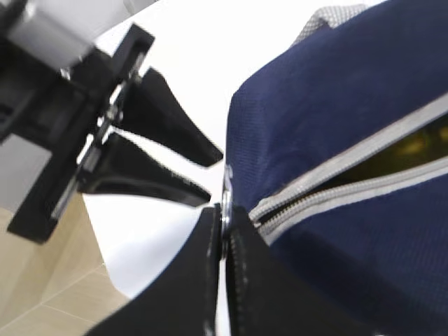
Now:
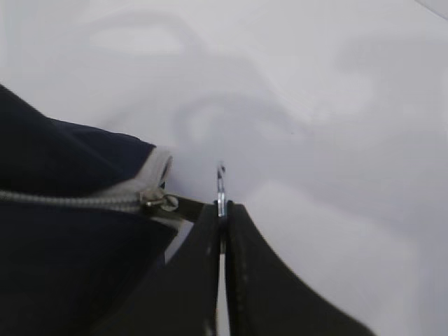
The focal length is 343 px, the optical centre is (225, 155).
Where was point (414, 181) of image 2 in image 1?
out of view
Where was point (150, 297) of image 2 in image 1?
on the gripper
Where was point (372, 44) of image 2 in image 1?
out of view
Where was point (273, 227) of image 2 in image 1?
out of view
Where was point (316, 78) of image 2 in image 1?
out of view
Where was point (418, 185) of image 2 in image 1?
out of view
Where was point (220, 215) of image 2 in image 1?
on the gripper
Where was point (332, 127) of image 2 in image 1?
out of view
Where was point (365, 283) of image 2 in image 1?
out of view
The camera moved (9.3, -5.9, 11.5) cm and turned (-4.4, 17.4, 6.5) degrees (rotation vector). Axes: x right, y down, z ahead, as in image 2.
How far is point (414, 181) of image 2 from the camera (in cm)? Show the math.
Match in image 1: out of view, so can't triangulate
Depth ≈ 27.1 cm
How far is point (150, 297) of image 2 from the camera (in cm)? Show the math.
Match in image 1: it moves with the camera, so can't triangulate
Depth ≈ 6.8 cm
